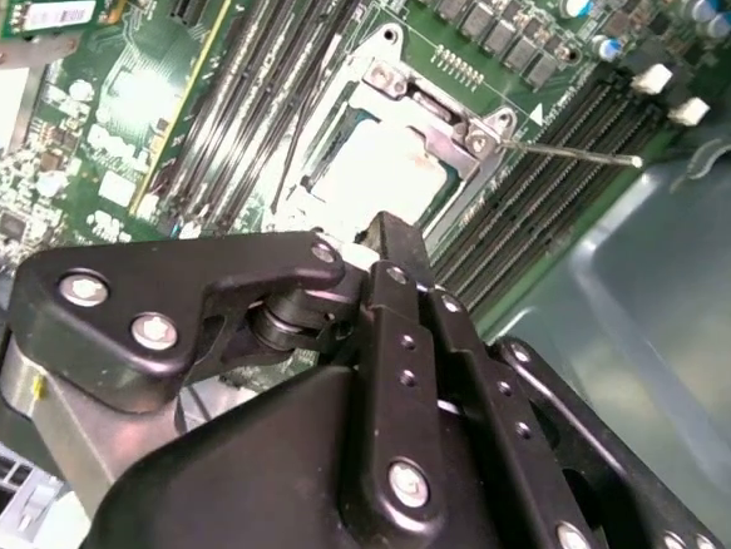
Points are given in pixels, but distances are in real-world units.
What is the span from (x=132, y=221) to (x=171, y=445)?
0.19m

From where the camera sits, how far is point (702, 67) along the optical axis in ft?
0.63

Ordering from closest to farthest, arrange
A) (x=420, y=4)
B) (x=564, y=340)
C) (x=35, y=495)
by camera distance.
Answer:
(x=420, y=4)
(x=564, y=340)
(x=35, y=495)

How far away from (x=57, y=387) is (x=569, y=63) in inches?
7.80

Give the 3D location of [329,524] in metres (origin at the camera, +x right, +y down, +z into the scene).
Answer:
(-0.005, 0.032, 0.063)

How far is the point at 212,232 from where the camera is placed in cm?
21.9

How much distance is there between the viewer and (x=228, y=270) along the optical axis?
0.09 m

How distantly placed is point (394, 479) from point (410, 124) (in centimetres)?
15.7

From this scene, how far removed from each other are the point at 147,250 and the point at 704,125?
21.1 cm

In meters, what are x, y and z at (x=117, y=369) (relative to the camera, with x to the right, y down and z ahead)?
(-0.034, 0.013, 0.066)

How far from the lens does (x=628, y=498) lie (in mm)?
92

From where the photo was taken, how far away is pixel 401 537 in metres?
0.06

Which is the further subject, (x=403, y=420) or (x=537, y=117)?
(x=537, y=117)

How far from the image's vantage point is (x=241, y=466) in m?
0.06

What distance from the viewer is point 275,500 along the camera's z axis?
6.3 cm

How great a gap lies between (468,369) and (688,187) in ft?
0.49

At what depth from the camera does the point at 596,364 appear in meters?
0.19

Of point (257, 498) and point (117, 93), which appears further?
point (117, 93)

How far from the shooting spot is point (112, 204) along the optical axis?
0.727ft

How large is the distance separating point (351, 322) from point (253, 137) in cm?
11.7

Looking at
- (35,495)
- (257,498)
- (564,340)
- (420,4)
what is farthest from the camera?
(35,495)

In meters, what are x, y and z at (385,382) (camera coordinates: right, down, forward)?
(0.003, 0.018, 0.082)

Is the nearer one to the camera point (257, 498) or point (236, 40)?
point (257, 498)
